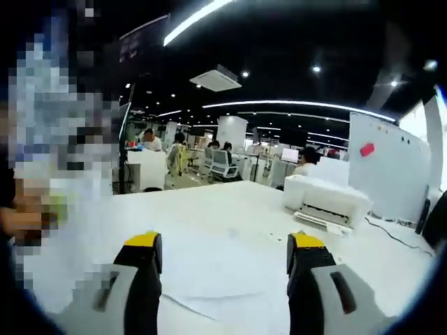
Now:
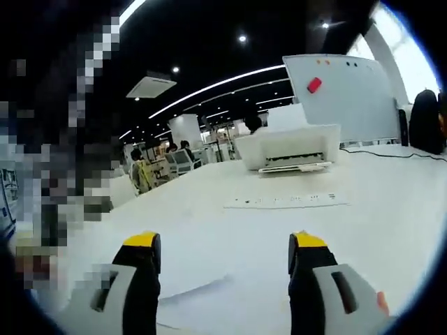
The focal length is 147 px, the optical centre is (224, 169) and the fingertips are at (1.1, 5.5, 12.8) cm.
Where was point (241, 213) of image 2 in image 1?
[271, 247]
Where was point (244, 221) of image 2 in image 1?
[272, 258]
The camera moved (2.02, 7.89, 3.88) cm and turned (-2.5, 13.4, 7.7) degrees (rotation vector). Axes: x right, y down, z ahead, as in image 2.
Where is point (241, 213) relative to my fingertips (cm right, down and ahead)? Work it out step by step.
In image 1: (271, 247)
Lens distortion: too large to triangulate
Depth ≈ 35.6 cm
Right of the camera ≈ 4.3 cm
Down from the camera ≈ 11.1 cm
Offset = (right, down, depth) - fingertips = (4.3, 11.1, 35.6) - (1.1, 5.5, 12.8) = (3.2, 5.6, 22.8) cm
Would closing now pinch that exact spot? no
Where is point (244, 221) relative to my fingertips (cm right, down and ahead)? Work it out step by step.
In image 1: (272, 258)
Lens distortion: too large to triangulate
Depth ≈ 32.2 cm
Right of the camera ≈ 4.8 cm
Down from the camera ≈ 12.1 cm
Offset = (right, down, depth) - fingertips = (4.8, 12.1, 32.2) - (1.1, 5.5, 12.8) = (3.7, 6.6, 19.4) cm
Would closing now pinch that exact spot? no
